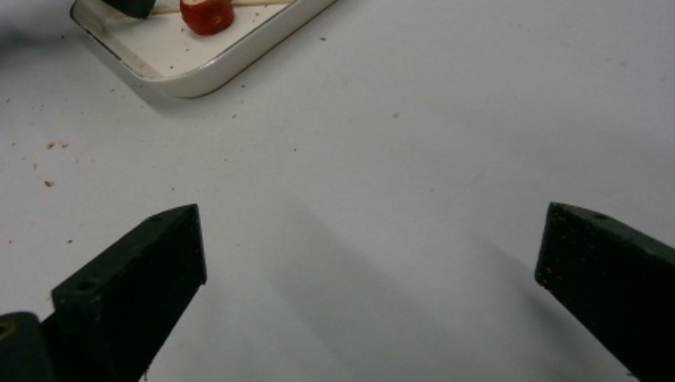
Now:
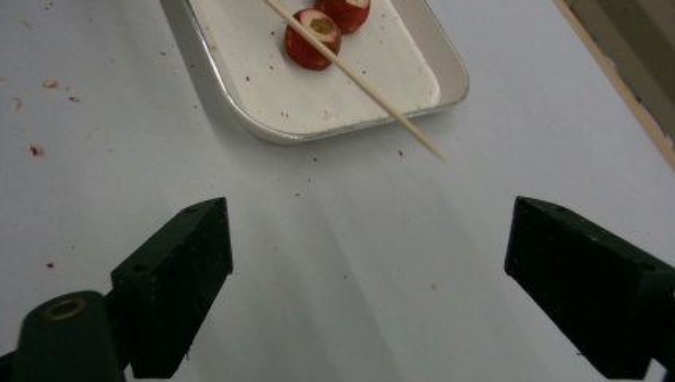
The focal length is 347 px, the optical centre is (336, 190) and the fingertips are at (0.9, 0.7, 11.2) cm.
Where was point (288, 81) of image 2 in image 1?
[204, 50]
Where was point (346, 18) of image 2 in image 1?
out of view
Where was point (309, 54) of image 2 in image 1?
[204, 17]
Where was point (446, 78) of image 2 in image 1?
out of view
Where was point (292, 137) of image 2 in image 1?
[205, 66]
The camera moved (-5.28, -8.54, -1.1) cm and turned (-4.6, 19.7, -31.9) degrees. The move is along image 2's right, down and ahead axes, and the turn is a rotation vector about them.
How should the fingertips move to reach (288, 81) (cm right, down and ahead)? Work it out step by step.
In image 1: (204, 50)
Lens distortion: small
Corrected for the turn = (204, 50) rotated by (4.6, -19.7, 31.9) degrees = (172, -107)
Shift in y = -107 - 81 = -188 px
Pixels from centre = -107 - 190 = -297 px
Depth = (focal length · move down - pixels from centre · move ahead) / shift = (347 · (-8.54) - (-297) · (-1.1)) / (-188) = (-2963.38 - 326.7) / (-188) = -3290.08 / (-188) = 17.5 cm
Right of the camera = (x - centre x) · depth / focal length = (288 - 336) · 17.5 / 347 = -2.4 cm
Down from the camera = (y - centre y) · depth / focal length = (81 - 190) · 17.5 / 347 = -5.5 cm
Offset = (right, down, depth) - fingertips = (-2.4, -5.5, 17.5) - (0.9, 0.7, 11.2) = (-3.3, -6.2, 6.3) cm
If I closed now, would that point be between the fingertips? no
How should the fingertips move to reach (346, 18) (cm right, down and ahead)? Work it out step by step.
In image 1: out of view, so can't triangulate
Depth ≈ 18.7 cm
Right of the camera = (x - centre x) · depth / focal length = (346 - 336) · 18.7 / 347 = 0.5 cm
Down from the camera = (y - centre y) · depth / focal length = (18 - 190) · 18.7 / 347 = -9.3 cm
Offset = (right, down, depth) - fingertips = (0.5, -9.3, 18.7) - (0.9, 0.7, 11.2) = (-0.4, -10.0, 7.5) cm
If I closed now, would that point be between the fingertips? no
